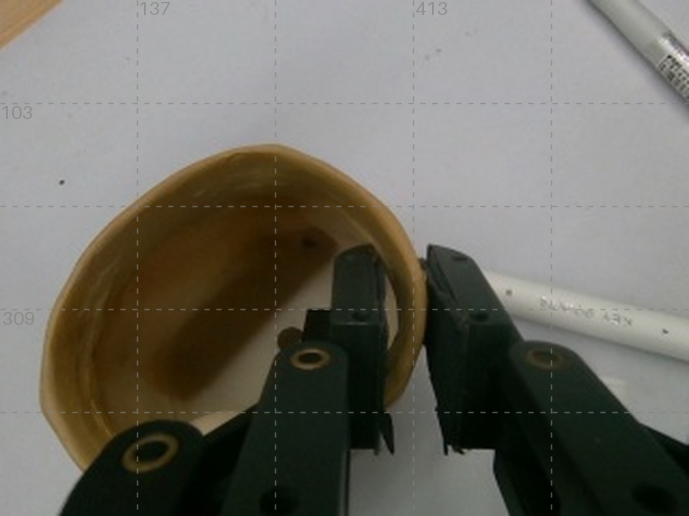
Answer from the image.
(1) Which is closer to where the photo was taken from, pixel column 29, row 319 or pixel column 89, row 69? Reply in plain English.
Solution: Looks like pixel column 29, row 319.
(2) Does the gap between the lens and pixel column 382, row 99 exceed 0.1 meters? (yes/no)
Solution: yes
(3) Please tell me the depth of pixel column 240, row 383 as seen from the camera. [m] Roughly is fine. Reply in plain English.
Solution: Roughly 0.16 meters from the viewpoint.
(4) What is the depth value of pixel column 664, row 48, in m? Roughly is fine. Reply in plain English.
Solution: Maybe 0.17 meters.
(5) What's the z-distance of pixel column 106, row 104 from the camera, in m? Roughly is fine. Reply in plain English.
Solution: It's 0.22 meters away.
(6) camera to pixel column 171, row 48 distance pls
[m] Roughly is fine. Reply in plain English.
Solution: I'd estimate 0.23 meters.
